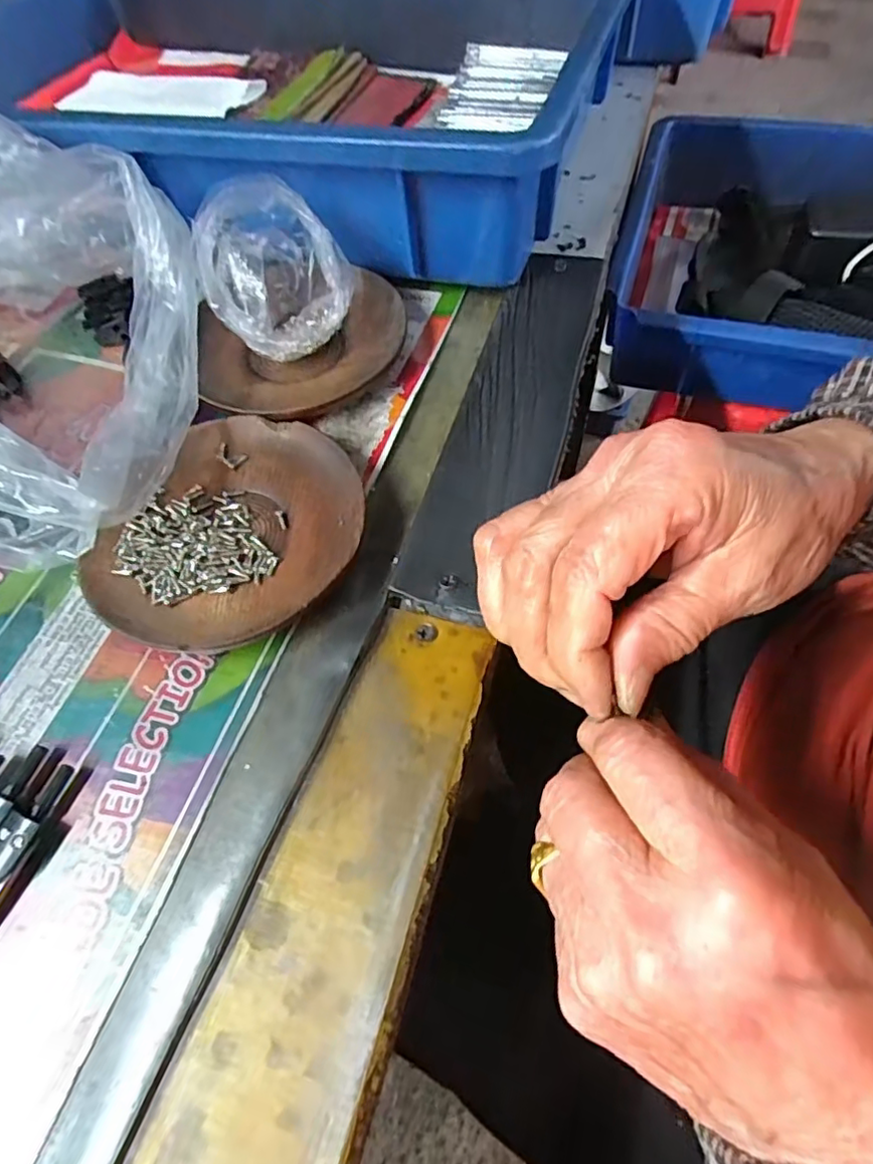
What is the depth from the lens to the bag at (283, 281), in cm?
29.8
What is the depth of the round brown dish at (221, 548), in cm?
25.1
